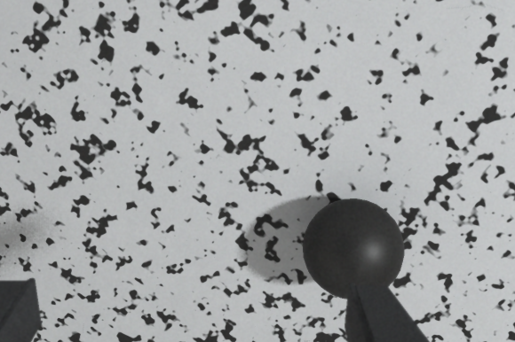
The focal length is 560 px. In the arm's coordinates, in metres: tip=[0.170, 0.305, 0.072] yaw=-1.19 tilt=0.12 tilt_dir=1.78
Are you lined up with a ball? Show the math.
Ball: at (352, 246)
Going straight down, the gripper lands at: (261, 125)
Gap right in the picture ≈ 0.039 m
Gap up in the picture ≈ -0.033 m
Picture right, in the arm's axes = (cos(yaw), sin(yaw)) = (cos(-1.19), sin(-1.19)) = (0.372, -0.928)
Picture up, in the arm's axes = (-sin(yaw), cos(yaw)) = (0.928, 0.372)
Move = gap right × picture right + gap up × picture up = 0.039 × (0.372, -0.928) + (-0.033) × (0.928, 0.372) = (-0.016, -0.048) m
New position = tip + move = (0.170, 0.305) + (-0.016, -0.048) = (0.154, 0.257) m
Distance to move = √((-0.016)² + (-0.048)²) = 0.051 m
Lined up (within 0.02 m)? 0.051 ≥ 0.02, so no
